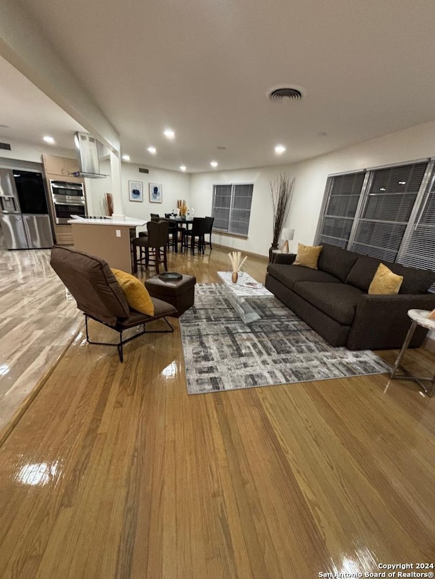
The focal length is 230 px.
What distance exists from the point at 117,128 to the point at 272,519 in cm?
525

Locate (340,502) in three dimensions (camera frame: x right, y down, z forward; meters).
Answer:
(0.63, 1.10, 1.17)

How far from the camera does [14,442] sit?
4.39 ft

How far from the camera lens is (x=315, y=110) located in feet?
8.71

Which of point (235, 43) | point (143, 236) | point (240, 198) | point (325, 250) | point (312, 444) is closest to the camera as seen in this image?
point (312, 444)

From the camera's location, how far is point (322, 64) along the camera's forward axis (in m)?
1.84

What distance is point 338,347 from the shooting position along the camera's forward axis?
250 cm

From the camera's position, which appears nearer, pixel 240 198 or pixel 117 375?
pixel 117 375

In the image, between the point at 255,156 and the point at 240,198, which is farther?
the point at 240,198

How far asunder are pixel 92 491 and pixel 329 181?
547 cm

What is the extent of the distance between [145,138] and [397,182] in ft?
14.4

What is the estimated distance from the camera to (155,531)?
3.31ft

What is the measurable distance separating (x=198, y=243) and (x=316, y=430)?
19.6ft

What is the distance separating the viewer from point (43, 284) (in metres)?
3.68

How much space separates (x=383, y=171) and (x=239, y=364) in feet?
12.1

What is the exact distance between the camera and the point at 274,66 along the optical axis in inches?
76.0

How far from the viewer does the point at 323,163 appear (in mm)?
4648

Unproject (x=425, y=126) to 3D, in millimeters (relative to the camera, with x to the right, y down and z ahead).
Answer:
(2604, -2039, 2830)

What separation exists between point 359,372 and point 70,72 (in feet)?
13.4

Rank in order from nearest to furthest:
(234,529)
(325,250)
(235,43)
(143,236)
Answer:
1. (234,529)
2. (235,43)
3. (325,250)
4. (143,236)

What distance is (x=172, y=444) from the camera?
1377mm

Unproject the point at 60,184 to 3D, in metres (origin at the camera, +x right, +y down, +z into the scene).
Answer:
(-4.12, -2.77, 5.95)
